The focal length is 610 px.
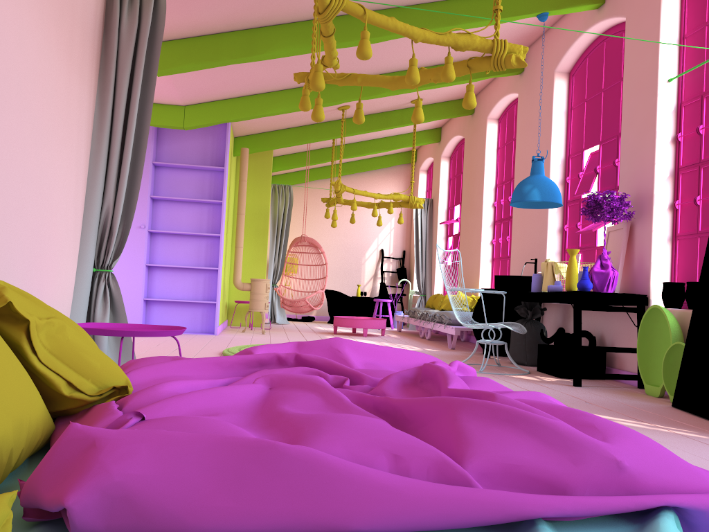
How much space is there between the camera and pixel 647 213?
5.47m

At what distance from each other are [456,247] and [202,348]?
6.24 meters

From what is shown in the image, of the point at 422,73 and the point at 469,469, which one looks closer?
the point at 469,469

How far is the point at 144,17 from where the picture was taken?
4048 millimetres

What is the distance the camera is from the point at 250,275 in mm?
10768

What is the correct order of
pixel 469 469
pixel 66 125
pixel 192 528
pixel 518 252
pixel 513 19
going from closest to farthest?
pixel 192 528 < pixel 469 469 < pixel 66 125 < pixel 513 19 < pixel 518 252

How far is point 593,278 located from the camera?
18.1 ft

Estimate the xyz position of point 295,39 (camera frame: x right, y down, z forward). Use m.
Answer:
(-0.57, -2.26, 5.93)

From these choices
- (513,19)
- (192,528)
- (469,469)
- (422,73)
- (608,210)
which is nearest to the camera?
(192,528)

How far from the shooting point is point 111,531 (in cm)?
105

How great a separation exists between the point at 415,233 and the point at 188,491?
1170 cm

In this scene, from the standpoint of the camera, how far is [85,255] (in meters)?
3.83

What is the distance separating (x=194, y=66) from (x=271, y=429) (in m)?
5.12

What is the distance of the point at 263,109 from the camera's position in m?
7.88

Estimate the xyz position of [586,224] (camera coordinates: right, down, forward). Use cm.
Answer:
(261, -55, 689)

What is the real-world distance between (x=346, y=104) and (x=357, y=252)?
5505 mm

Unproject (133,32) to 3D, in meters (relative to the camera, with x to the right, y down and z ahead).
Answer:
(-1.45, -1.58, 4.02)

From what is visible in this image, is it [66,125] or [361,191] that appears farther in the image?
[361,191]

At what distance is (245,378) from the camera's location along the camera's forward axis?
1993 millimetres

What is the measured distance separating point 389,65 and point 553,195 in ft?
9.79

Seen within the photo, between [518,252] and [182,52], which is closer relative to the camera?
[182,52]

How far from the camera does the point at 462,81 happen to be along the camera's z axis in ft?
27.2

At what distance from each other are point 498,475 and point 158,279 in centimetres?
796
